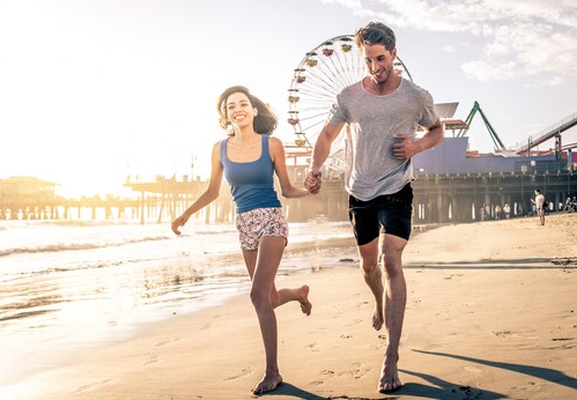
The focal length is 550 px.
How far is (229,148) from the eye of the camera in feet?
11.7

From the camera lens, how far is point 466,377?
3010mm

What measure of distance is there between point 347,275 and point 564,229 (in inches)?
541

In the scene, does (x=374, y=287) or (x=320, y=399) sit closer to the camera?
(x=320, y=399)

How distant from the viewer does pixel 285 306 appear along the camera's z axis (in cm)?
628

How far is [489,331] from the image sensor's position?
4.09 metres

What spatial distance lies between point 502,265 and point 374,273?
253 inches

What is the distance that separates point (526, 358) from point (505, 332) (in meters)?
0.77

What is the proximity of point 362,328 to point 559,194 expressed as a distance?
166 feet

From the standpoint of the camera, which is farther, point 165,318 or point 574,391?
point 165,318

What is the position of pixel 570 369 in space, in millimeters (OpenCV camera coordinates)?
(1531, 919, 2988)

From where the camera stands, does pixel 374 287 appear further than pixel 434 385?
Yes

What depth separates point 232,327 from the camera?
5.23 m

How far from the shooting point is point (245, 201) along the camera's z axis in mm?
3394

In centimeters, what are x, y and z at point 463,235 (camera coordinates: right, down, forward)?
(706, 143, 2233)

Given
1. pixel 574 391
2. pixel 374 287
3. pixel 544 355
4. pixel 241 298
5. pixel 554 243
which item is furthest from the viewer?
pixel 554 243

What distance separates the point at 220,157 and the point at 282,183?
1.46ft

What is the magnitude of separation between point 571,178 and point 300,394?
172 feet

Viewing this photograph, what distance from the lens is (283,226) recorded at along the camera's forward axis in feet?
11.1

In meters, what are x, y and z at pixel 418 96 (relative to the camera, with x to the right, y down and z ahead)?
(0.82, -0.66, 3.51)

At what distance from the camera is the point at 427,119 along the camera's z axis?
3.62 metres

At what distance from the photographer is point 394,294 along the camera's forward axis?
10.7ft

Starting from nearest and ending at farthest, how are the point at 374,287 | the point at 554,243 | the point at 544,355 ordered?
the point at 544,355
the point at 374,287
the point at 554,243
